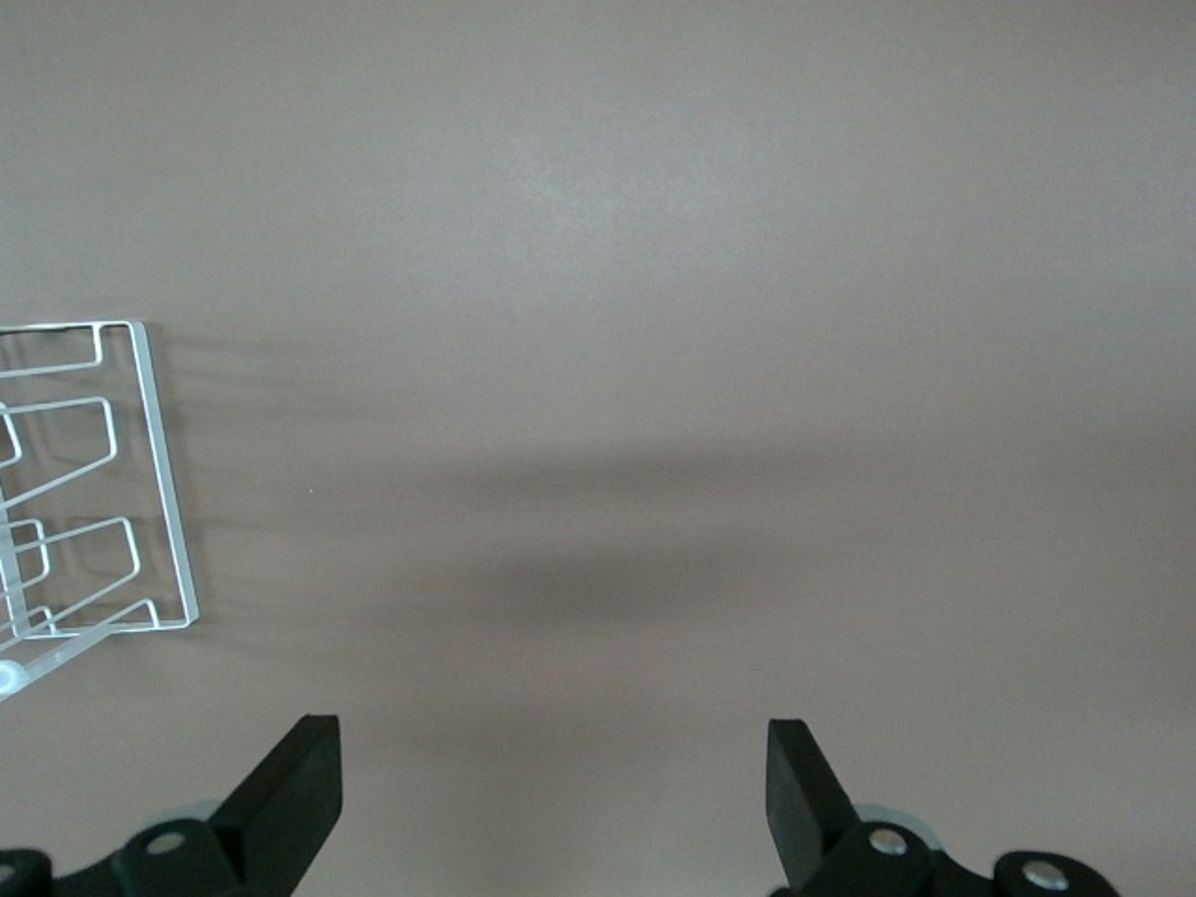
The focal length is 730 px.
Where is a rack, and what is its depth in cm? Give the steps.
Location: (94, 486)
Endpoints: (99, 322), (99, 640)
Span in pixels = 640 - 322 = 318 px
Real span ≈ 23.4 cm
Depth = focal length × real span / span in pixels = 730 × 23.4 / 318 = 53.7 cm
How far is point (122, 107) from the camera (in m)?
0.48
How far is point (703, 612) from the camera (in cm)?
54.2
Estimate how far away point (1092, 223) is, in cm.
48.4
